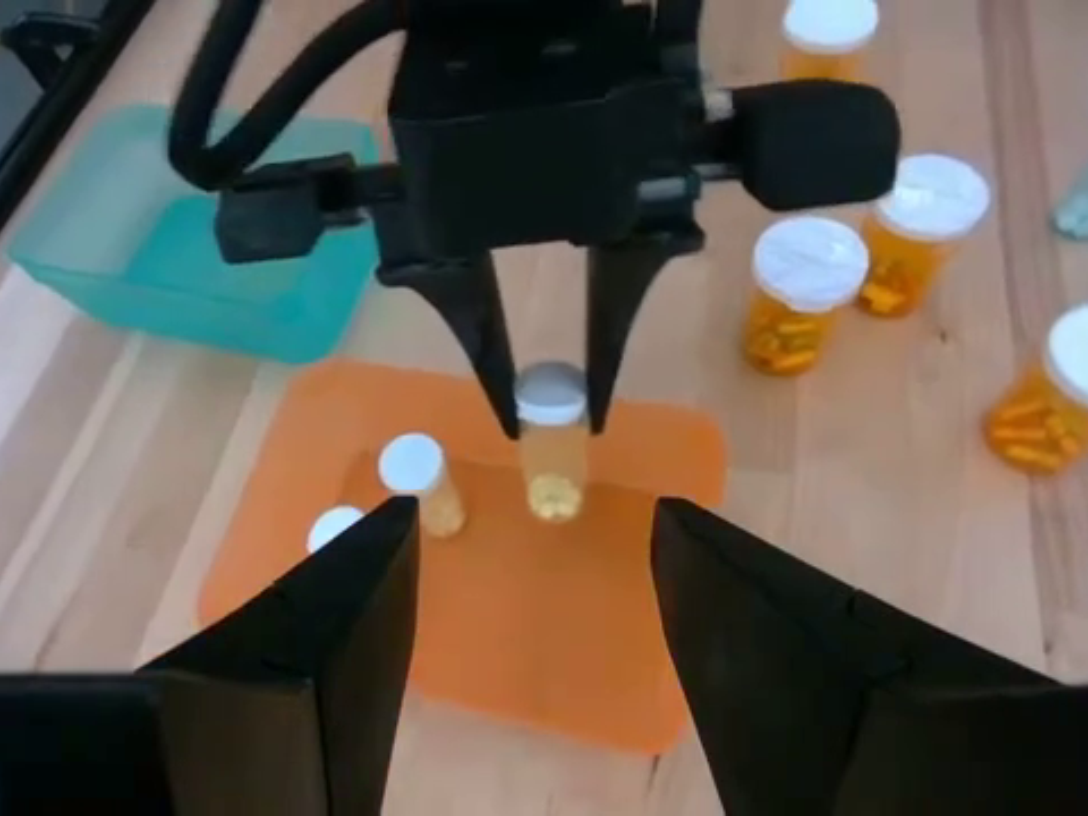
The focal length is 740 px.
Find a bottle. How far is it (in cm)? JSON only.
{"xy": [810, 252], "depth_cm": 31.3}
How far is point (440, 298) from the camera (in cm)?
22.4
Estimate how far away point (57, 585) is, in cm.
37.4
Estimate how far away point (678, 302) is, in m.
0.394
